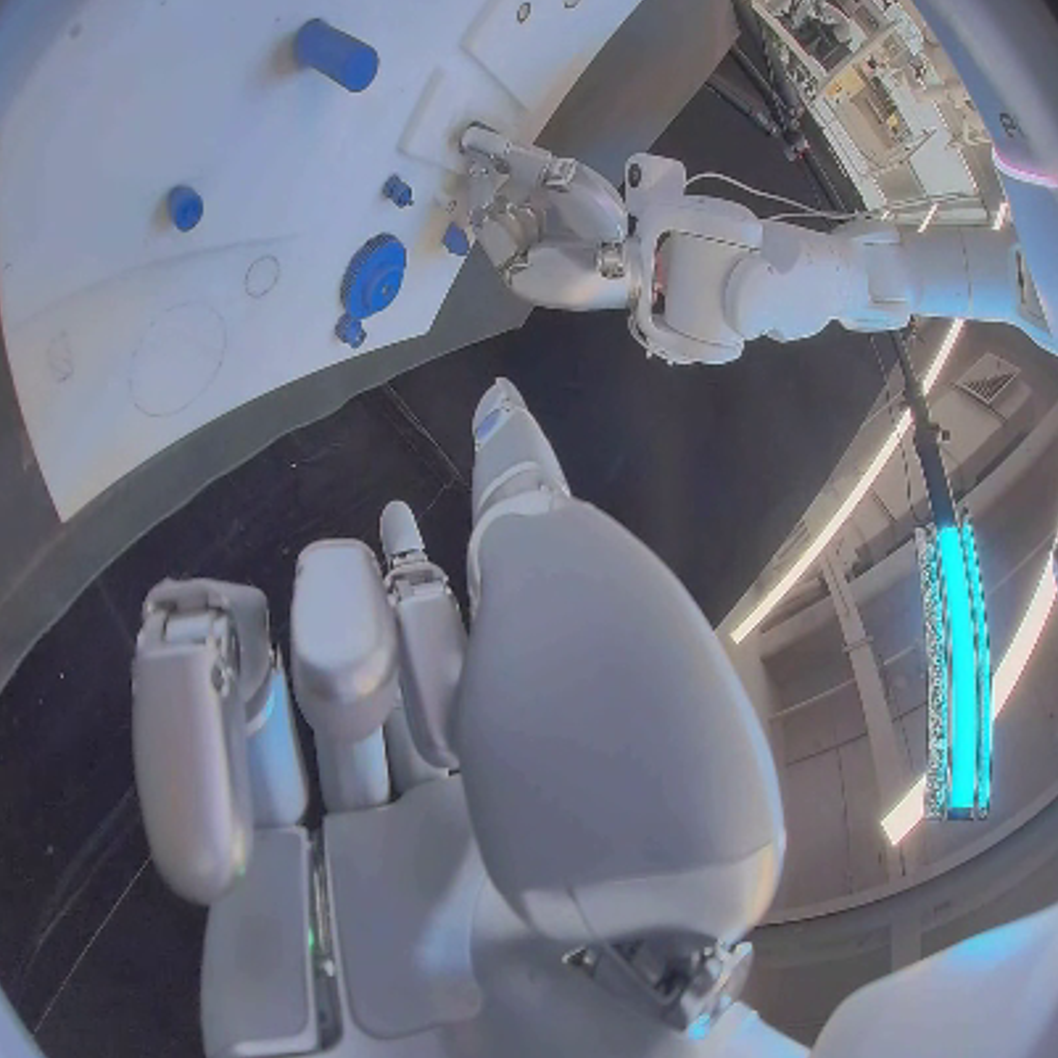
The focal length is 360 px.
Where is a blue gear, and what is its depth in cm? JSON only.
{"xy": [373, 280], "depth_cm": 22.5}
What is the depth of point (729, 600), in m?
1.16
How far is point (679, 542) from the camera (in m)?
1.11
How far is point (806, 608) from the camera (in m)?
2.43
